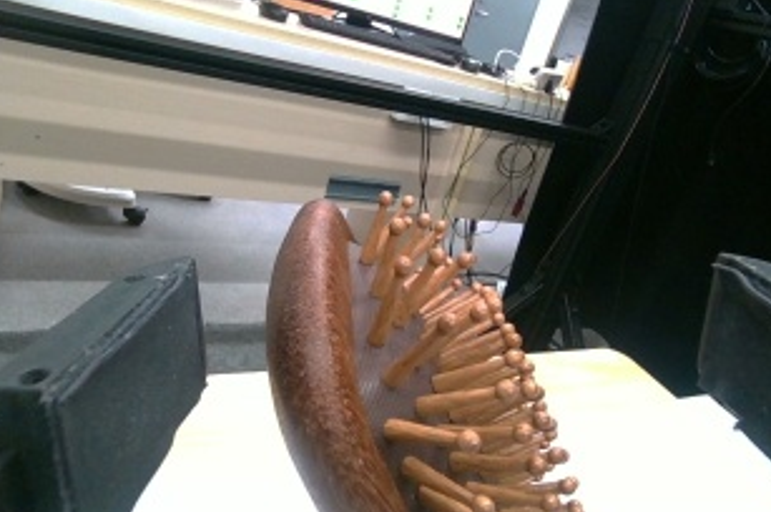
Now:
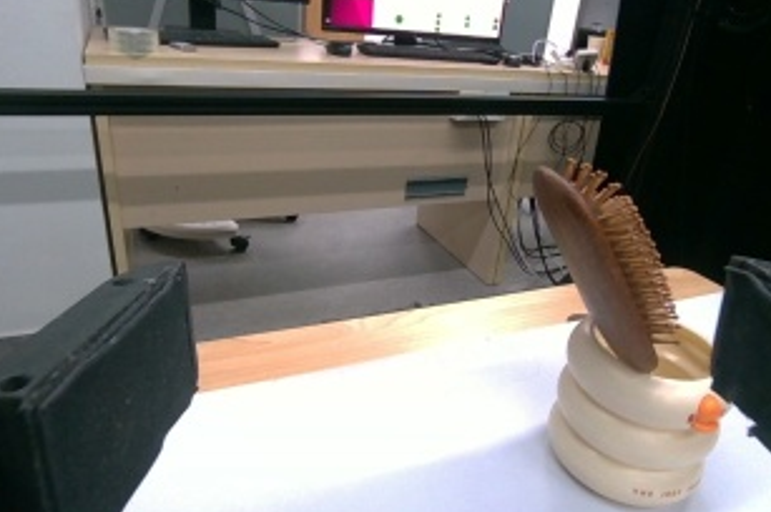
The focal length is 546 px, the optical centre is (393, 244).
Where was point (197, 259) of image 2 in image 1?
[77, 226]
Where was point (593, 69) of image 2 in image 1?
[556, 91]
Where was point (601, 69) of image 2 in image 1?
[563, 93]
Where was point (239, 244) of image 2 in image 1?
[133, 217]
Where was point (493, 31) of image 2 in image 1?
[456, 30]
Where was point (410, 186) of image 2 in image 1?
[333, 185]
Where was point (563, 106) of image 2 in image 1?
[516, 124]
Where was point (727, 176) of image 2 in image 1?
[675, 233]
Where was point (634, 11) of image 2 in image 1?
[608, 32]
